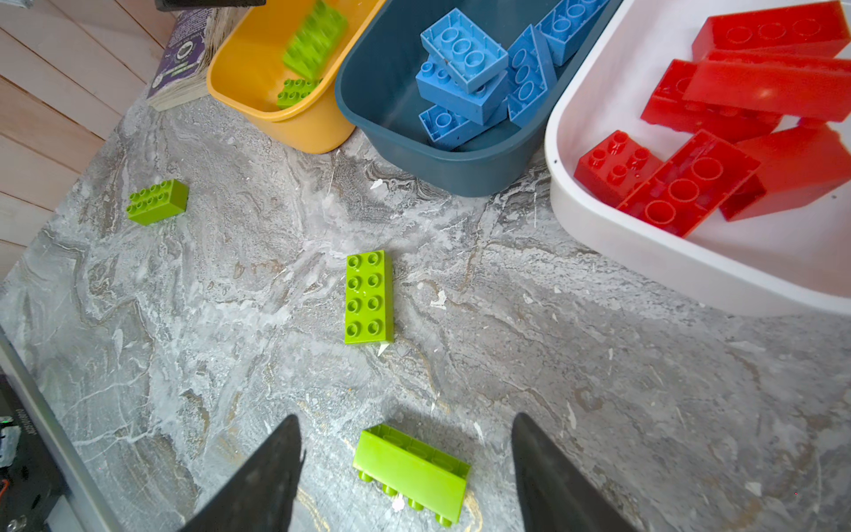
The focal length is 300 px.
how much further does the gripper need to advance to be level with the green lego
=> about 3.4 cm
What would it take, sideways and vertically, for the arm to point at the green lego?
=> right: 0.5 cm, down: 8.1 cm
